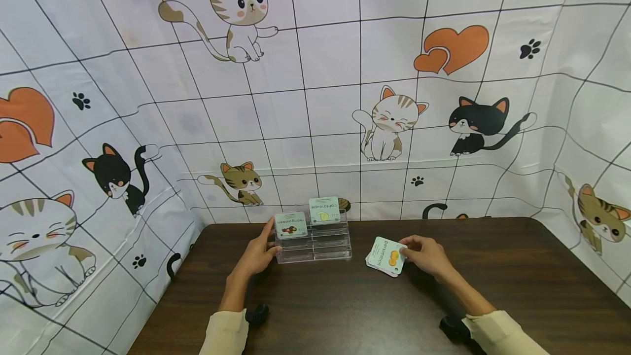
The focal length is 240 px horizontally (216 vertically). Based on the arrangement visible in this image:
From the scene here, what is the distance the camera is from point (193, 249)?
0.706 meters

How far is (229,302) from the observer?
47.0 centimetres

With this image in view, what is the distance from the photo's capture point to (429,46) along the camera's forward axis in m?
0.440

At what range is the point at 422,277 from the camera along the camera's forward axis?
1.798ft

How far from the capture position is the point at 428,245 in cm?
53.1

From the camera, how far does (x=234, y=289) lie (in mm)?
488

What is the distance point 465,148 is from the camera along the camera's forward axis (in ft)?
1.879

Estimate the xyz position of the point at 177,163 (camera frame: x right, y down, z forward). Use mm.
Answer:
(-378, -43, 658)

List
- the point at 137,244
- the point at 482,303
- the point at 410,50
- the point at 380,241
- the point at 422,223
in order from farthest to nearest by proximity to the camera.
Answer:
the point at 422,223, the point at 380,241, the point at 137,244, the point at 410,50, the point at 482,303

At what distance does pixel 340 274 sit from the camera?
588 mm

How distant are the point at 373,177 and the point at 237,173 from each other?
37.9 centimetres

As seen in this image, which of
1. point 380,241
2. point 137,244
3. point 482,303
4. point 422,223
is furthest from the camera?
point 422,223

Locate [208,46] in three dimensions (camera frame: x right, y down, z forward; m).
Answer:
(-0.210, -0.294, 0.475)

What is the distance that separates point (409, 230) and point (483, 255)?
18.2 cm

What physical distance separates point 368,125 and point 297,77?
0.651 ft

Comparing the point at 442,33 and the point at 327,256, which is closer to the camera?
the point at 442,33

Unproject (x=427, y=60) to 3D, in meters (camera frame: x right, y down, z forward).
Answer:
(0.226, -0.257, 0.462)

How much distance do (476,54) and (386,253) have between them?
504mm

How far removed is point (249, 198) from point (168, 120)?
311mm

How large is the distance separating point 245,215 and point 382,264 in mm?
434

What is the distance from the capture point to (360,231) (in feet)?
2.336

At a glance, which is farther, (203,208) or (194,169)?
(203,208)

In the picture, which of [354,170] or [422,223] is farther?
[422,223]
